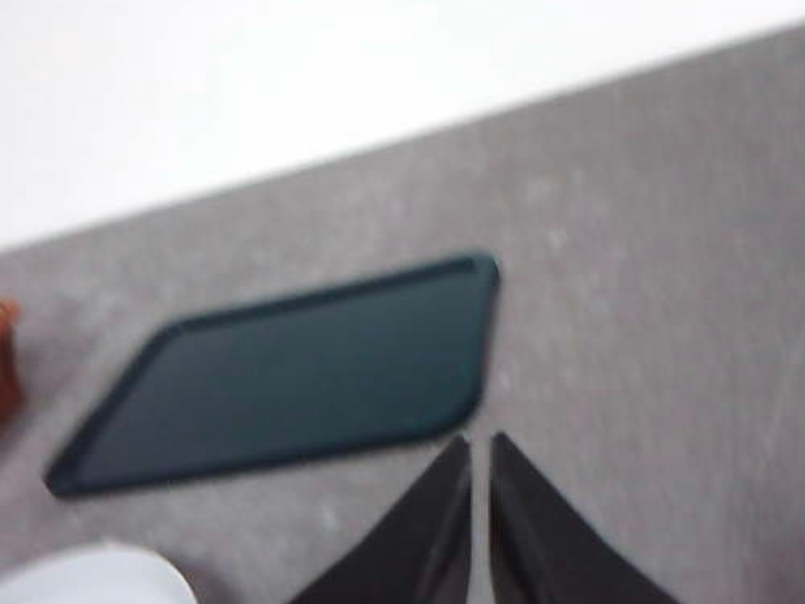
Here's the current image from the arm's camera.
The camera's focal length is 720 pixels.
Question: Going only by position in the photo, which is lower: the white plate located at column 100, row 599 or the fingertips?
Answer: In the photo, the white plate located at column 100, row 599 appears lower than the fingertips.

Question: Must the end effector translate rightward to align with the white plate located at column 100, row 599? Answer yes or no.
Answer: No.

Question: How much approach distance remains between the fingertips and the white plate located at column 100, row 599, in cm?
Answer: About 15.1 centimeters along the axis.

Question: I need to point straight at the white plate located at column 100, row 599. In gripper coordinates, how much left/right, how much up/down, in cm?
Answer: Go 17.0 centimeters to the left and 17.9 centimeters down.

